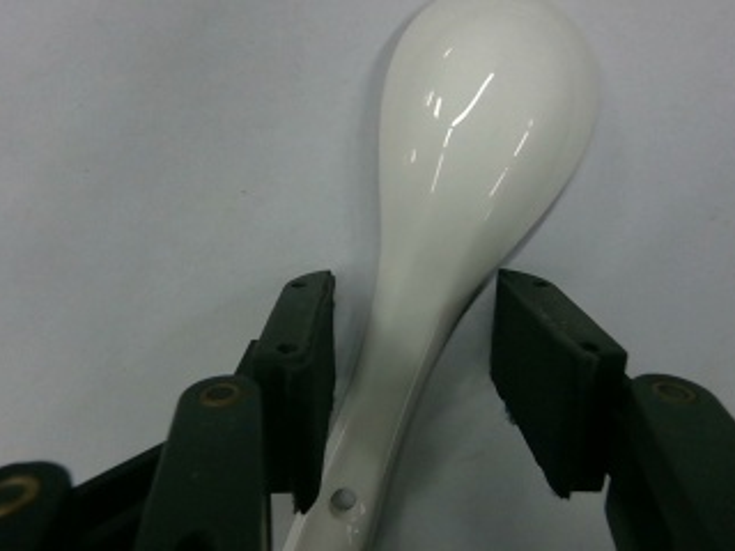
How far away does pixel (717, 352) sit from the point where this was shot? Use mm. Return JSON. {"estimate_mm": 108}
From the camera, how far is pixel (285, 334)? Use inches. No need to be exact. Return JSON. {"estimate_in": 3}
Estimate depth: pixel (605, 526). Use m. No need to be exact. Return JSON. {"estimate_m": 0.11}
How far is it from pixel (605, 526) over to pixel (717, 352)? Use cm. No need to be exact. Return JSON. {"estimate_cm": 5}
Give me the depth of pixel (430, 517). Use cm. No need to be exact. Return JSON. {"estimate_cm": 11}
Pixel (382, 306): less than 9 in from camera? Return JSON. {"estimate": true}
